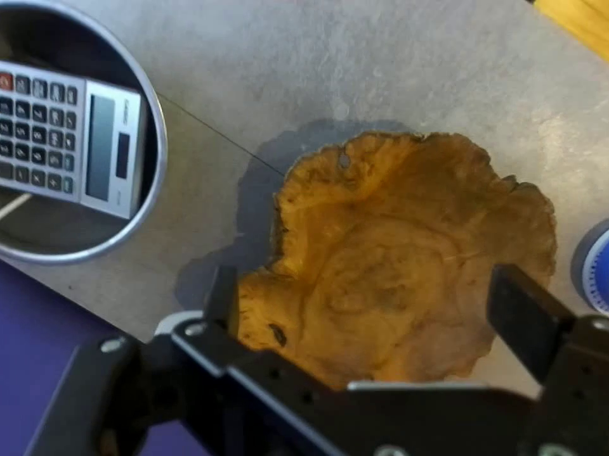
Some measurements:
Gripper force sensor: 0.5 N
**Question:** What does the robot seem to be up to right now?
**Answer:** The gripper is open above a brown, rough-edged wooden dish, perhaps about to pick something up or put something down.

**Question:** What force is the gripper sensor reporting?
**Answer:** 0.5 N

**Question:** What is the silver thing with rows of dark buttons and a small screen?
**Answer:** A calculator

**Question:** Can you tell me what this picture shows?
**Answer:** A view down past a black gripper onto a grey surface, with an irregular brown wooden dish, a calculator in a round metal-rimmed container, and part of a round blue and white object at the right edge.

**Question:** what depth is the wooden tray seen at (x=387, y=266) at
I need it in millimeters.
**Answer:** 429

